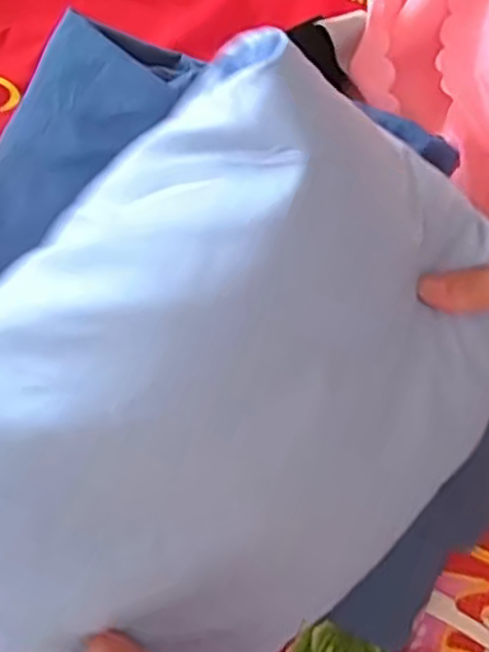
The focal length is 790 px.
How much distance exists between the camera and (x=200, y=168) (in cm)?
36.3

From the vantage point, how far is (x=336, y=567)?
1.508 ft

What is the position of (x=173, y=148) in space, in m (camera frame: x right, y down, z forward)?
(-0.034, -0.085, 0.370)

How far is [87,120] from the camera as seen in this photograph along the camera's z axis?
0.528m

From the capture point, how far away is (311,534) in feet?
1.469

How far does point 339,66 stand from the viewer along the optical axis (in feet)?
1.880

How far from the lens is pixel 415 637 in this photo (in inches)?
22.54

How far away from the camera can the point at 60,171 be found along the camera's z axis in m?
0.525

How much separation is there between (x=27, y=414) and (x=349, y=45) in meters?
0.352

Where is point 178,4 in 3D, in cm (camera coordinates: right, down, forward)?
(-5.5, -26.5, 62.1)

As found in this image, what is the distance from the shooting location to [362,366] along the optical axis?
0.413 metres

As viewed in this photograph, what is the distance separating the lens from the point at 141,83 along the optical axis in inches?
20.68

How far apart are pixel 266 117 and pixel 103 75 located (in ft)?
0.747

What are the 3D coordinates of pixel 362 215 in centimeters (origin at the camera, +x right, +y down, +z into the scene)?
(5.9, -5.6, 39.0)
